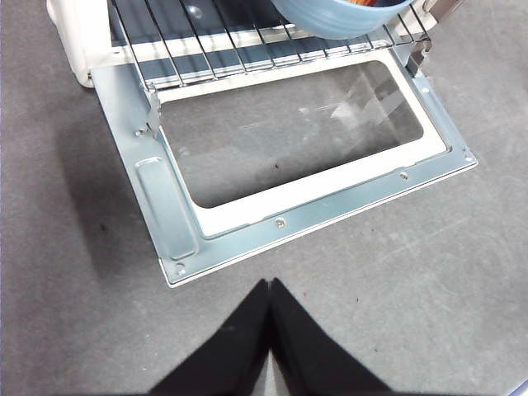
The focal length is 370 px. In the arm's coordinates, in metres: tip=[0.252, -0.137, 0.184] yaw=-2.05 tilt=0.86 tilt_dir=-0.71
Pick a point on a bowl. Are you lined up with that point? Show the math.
Bowl: at (338, 18)
Where the gripper would land if lowered vertically: (211, 343)
Error right in the picture ≈ 0.059 m
Error up in the picture ≈ 0.197 m
Picture right, in the arm's axes = (cos(yaw), sin(yaw)) = (cos(-2.05), sin(-2.05)) = (-0.461, -0.887)
Picture up, in the arm's axes = (-sin(yaw), cos(yaw)) = (0.887, -0.461)
Move = error right · picture right + error up · picture up = 0.059 · (-0.461, -0.887) + 0.197 · (0.887, -0.461) = (0.148, -0.143) m
Goal = tip + move = (0.252, -0.137) + (0.148, -0.143) = (0.400, -0.280) m
Length of the move = √(0.148² + (-0.143)²) = 0.206 m
Lined up (within 0.02 m)? 0.206 ≥ 0.02, so no
